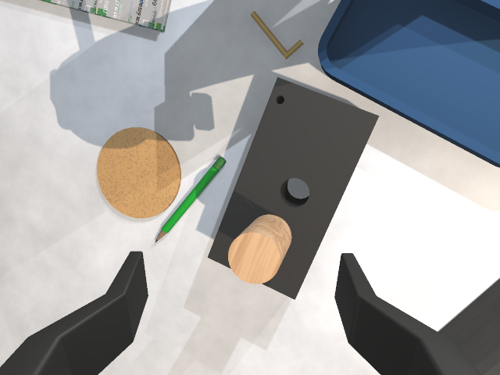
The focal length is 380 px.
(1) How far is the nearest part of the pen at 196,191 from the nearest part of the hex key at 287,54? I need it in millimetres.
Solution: around 113 mm
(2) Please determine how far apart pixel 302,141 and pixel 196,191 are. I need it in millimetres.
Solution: around 129 mm
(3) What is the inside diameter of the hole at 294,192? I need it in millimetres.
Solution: around 26 mm
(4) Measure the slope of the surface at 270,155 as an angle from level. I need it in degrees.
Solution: around 0 deg
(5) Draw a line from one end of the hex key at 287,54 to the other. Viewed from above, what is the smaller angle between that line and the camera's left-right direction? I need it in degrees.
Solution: around 51 deg
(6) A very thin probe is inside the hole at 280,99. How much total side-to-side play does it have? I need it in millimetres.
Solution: around 7 mm
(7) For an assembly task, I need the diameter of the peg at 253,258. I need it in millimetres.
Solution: around 39 mm
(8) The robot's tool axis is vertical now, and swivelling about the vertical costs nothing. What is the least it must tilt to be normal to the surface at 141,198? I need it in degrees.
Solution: around 0 deg
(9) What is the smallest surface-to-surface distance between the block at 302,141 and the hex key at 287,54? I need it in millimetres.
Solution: around 22 mm
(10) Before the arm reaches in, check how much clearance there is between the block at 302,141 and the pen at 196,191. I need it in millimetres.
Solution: around 26 mm
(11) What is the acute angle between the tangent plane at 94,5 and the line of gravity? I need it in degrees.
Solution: around 90 deg
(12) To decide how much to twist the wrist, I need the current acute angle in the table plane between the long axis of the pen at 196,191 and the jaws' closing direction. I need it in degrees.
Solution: around 50 deg
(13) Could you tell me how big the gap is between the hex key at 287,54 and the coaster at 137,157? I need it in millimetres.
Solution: around 145 mm
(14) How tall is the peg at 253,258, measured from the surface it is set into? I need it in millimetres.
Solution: around 64 mm
